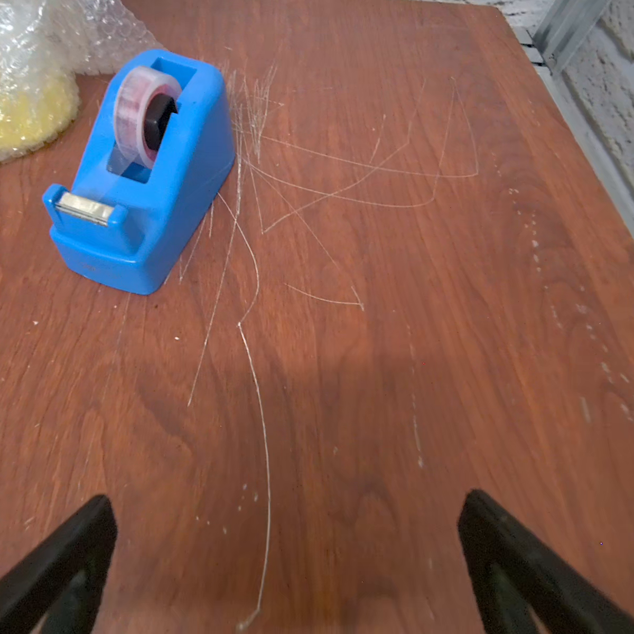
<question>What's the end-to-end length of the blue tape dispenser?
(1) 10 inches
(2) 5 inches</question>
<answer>(2)</answer>
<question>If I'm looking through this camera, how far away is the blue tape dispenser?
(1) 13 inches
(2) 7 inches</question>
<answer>(2)</answer>
